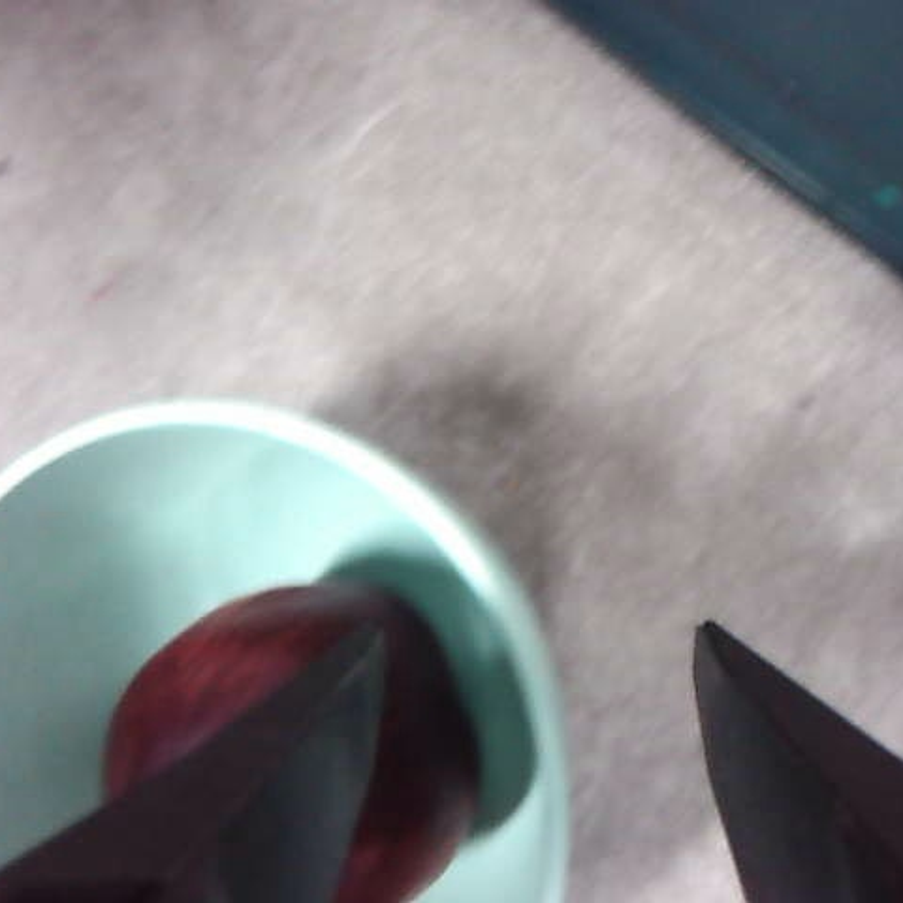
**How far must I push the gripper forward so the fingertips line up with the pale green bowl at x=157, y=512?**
40 mm

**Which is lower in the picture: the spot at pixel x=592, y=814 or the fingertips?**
the spot at pixel x=592, y=814

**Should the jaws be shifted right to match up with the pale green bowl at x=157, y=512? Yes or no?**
no

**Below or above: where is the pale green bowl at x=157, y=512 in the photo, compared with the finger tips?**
above

